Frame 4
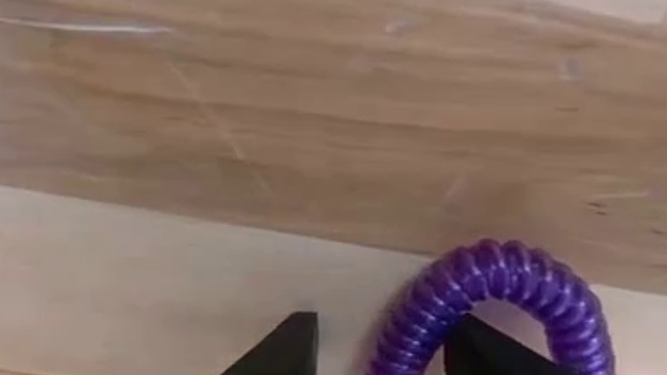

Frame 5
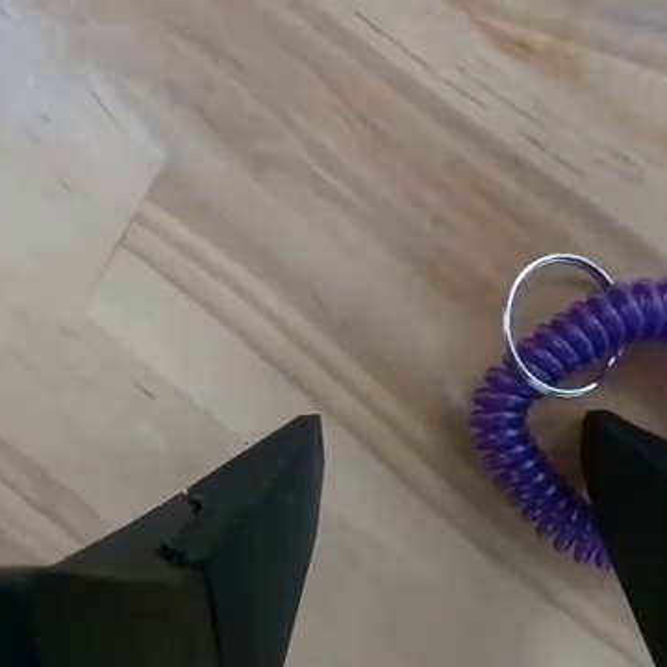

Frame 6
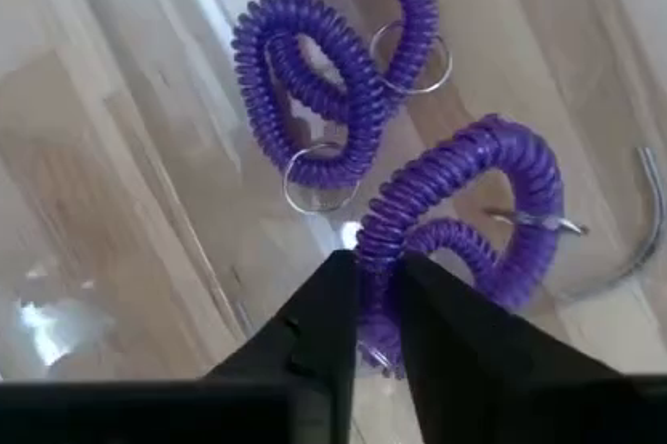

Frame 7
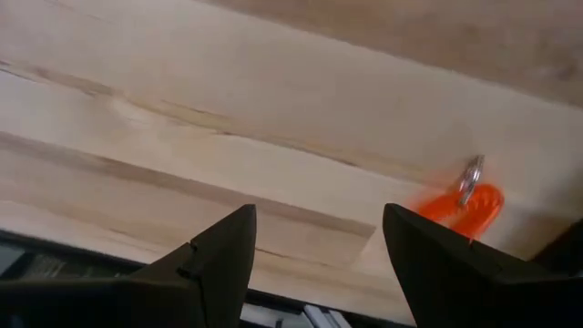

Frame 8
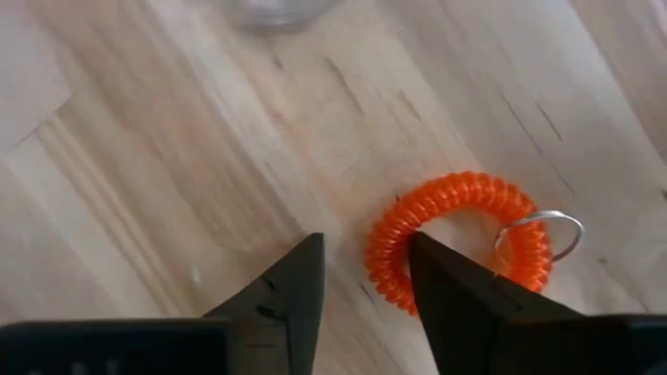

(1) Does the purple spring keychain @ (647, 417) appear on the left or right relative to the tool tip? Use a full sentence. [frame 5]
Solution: The side of the gripper that the purple spring keychain @ (647, 417) is on is the right.
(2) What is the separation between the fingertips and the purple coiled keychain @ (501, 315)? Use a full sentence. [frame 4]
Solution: The gap between the jaw tips and the purple coiled keychain @ (501, 315) is about 22 millimetres.
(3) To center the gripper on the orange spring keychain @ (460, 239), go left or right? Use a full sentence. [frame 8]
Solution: For alignment with the orange spring keychain @ (460, 239), the direction of travel is right.
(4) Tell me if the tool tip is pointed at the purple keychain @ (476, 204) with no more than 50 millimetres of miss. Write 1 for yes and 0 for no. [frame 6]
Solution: 1
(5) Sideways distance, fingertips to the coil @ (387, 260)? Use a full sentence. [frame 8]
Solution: The TCP must translate sideways to align with the coil @ (387, 260), by 4 millimetres right.
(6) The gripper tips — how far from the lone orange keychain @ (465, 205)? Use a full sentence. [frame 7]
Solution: The lone orange keychain @ (465, 205) sits 77 millimetres from the gripper's fingertips.
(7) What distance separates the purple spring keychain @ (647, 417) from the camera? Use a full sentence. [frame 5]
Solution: The purple spring keychain @ (647, 417) lies at roughly 101 millimetres from the camera.
